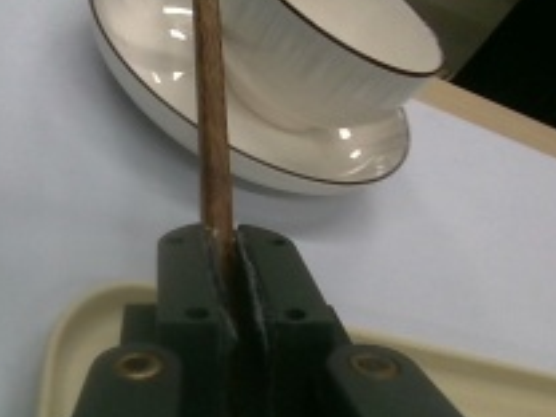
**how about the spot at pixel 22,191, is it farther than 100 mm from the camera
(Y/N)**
Y

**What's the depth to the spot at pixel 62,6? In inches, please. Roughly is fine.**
Around 11 in.

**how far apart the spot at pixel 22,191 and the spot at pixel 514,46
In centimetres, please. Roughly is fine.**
Straight line: 146 cm.

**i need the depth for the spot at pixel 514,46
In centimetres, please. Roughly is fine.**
Depth: 147 cm.

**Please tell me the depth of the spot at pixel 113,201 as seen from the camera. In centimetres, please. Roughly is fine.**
Close to 22 cm.

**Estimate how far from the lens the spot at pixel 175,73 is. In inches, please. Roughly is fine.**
12 in or so.

